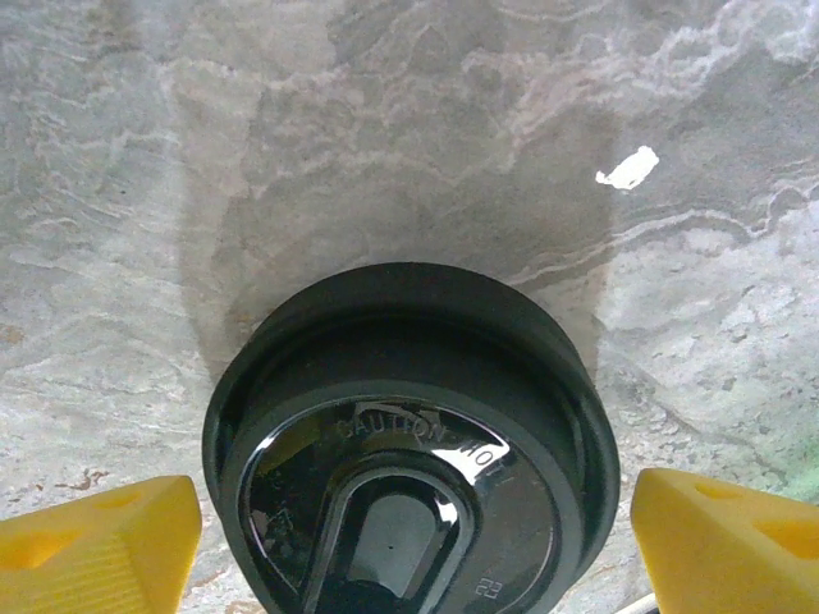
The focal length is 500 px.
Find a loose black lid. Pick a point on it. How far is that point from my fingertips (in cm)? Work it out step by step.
Where the fingertips would meet: at (416, 496), depth ≈ 9.3 cm
Loose black lid: at (403, 448), depth ≈ 8.9 cm
Ahead = object depth − fingertip depth = 8.9 − 9.3 = -0.4 cm
Right of the fingertips ≈ -0.2 cm
Down from the fingertips ≈ -1.0 cm
Total distance = √(ahead² + right² + down²) = √((-0.4)² + (-0.2)² + (-1.0)²) = 1.1 cm
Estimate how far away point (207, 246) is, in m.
0.105
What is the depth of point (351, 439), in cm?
8.9
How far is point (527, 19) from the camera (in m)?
0.087
